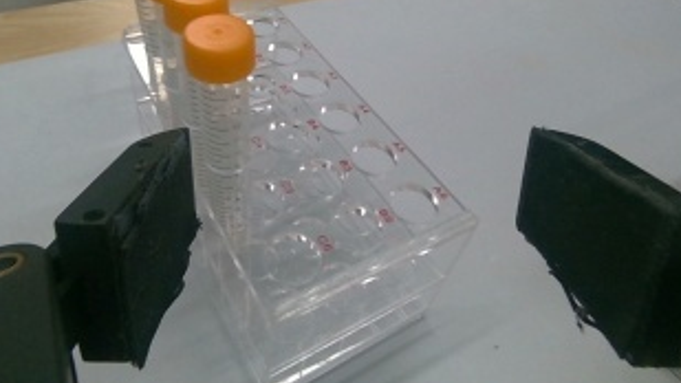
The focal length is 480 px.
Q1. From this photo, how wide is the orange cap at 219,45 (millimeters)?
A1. Around 20 millimeters across.

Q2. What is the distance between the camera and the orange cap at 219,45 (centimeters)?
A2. 13.3 centimeters, roughly.

